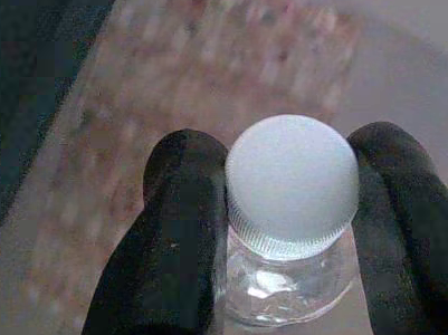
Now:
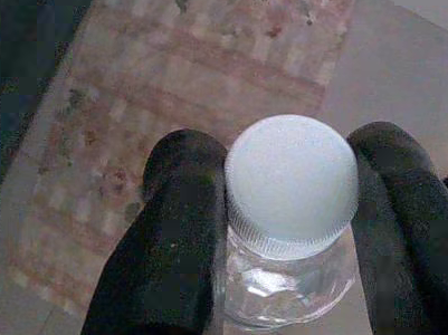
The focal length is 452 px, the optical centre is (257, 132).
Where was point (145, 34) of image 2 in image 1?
[156, 56]
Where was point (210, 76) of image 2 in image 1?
[219, 98]
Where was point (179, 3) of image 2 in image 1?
[189, 27]
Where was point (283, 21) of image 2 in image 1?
[291, 46]
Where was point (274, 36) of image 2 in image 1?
[282, 59]
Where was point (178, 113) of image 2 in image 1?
hidden
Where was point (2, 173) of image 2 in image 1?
[16, 190]
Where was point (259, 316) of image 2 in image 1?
moved
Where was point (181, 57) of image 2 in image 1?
[191, 79]
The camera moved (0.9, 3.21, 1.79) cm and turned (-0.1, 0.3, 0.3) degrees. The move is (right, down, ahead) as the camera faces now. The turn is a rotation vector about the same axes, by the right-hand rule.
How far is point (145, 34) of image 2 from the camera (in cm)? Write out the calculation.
Same point in image 1: (156, 56)
Lens distortion: small
With the camera's turn undone = (156, 56) rotated by (0.1, -0.3, -0.3) degrees = (153, 56)
Shift in y = 56 − 34 = 22 px
Pixels from centre = 56 − 132 = -76 px
Depth = (focal length × move down − pixels from centre × move ahead) ÷ shift = (452 × 3.21 − (-76) × 1.79) ÷ 22 = (1450.92 − (-136.04)) ÷ 22 = 1586.96 ÷ 22 = 72.1 cm
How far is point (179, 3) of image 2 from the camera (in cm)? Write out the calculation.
Same point in image 1: (189, 27)
Lens distortion: small
With the camera's turn undone = (189, 27) rotated by (0.1, -0.3, -0.3) degrees = (186, 26)
Shift in y = 26 − 3 = 23 px
Pixels from centre = 26 − 132 = -106 px
Depth = (focal length × move down − pixels from centre × move ahead) ÷ shift = (452 × 3.21 − (-106) × 1.79) ÷ 23 = (1450.92 − (-189.74)) ÷ 23 = 1640.66 ÷ 23 = 71.3 cm
